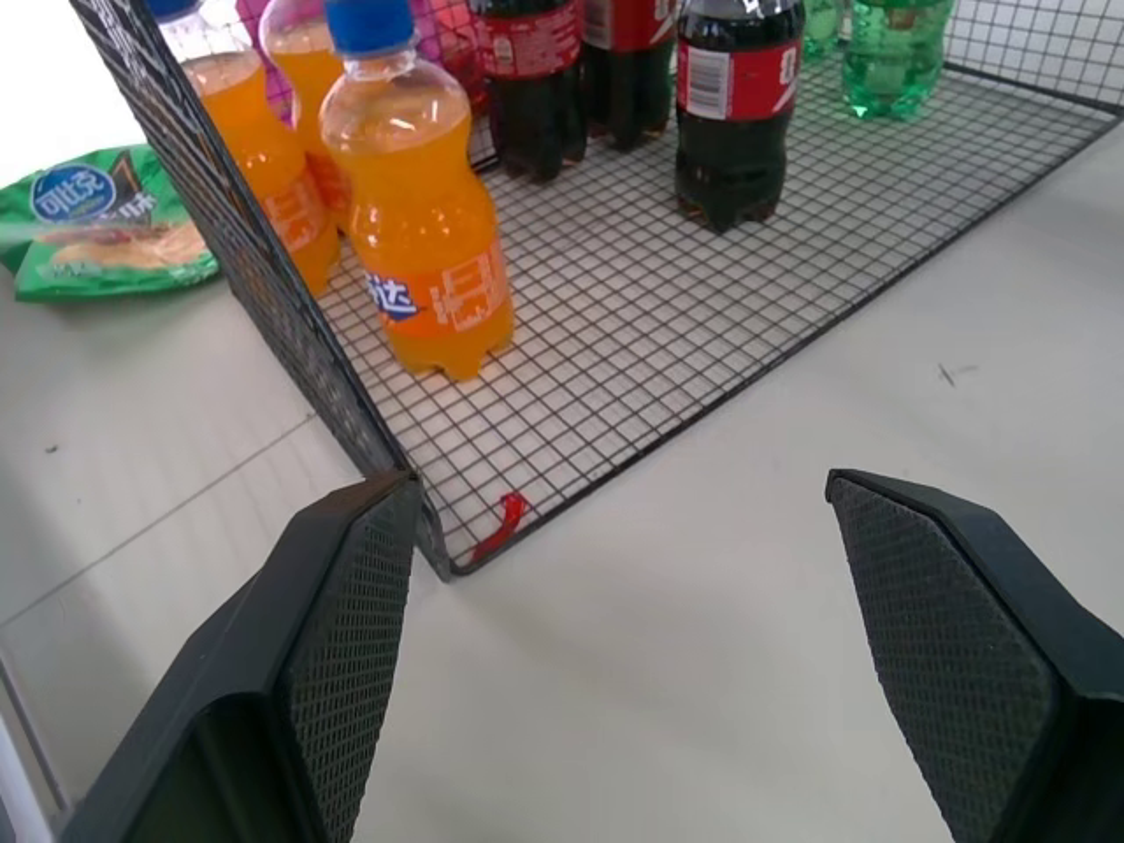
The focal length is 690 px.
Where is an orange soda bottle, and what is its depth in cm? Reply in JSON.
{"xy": [418, 209], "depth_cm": 26.5}
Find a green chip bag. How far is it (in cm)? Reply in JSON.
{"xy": [99, 223], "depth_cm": 43.0}
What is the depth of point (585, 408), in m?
0.304
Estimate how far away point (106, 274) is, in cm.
39.6
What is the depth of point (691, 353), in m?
0.319
